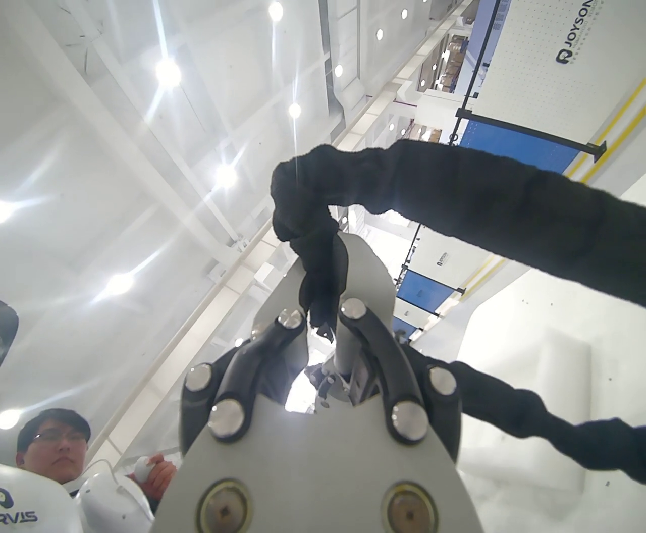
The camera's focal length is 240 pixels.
The estimated depth of the point at (557, 146) from the camera is 1.849 metres.
The picture puts the point at (506, 344) at a depth of 0.437 metres.
The direct distance between the point at (578, 141) and the point at (481, 363) works out to 2.372 metres.
The point at (481, 363) appears at a camera distance of 0.496 metres.
The point at (473, 446) has a depth from the camera of 0.359 metres.
The camera sees the point at (526, 60) at a depth of 1.561 metres.
